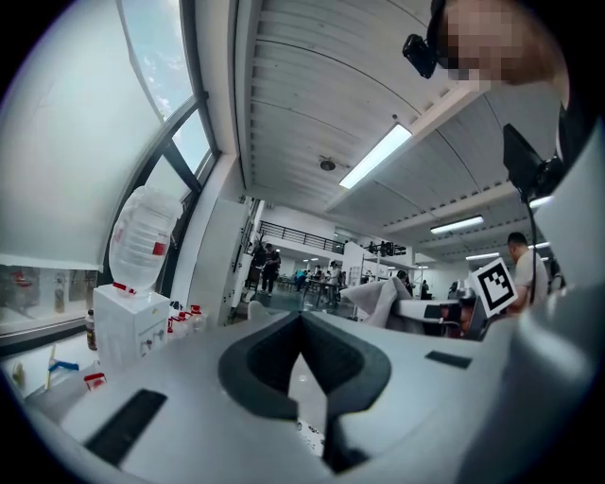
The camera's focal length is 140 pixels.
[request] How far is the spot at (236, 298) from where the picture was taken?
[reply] 7.9 feet.
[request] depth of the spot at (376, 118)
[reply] 3.8 feet.
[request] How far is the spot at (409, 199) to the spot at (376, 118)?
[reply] 6.0 feet.
